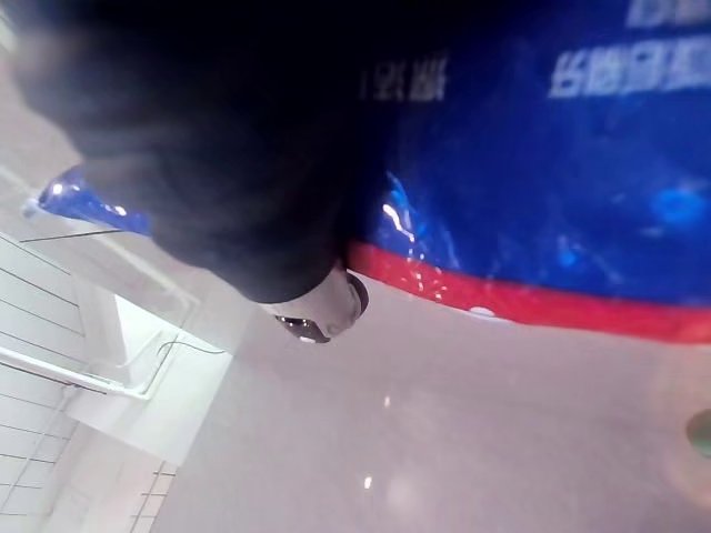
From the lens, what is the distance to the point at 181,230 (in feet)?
0.210

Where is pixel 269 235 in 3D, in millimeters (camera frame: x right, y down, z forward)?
(-16, -9, 70)

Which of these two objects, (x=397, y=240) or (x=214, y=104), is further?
(x=397, y=240)

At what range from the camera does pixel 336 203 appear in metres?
0.076

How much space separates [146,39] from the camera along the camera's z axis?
3.6 cm

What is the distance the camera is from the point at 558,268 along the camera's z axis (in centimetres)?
6.2

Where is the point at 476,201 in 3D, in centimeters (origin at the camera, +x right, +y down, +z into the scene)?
(2.5, -1.5, 6.5)

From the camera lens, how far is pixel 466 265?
0.073 meters

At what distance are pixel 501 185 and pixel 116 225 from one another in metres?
0.152

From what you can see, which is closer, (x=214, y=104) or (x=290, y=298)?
(x=214, y=104)

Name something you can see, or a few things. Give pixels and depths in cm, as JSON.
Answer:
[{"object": "toothpaste tube", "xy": [533, 168], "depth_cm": 5.6}]

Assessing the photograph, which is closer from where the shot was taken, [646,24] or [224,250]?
[646,24]

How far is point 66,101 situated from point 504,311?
82 mm

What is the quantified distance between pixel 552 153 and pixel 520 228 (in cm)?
1.4

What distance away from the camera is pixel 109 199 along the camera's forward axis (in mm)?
65

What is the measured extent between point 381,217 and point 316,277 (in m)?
0.023

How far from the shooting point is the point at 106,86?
0.042m

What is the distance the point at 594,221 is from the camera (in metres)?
0.055
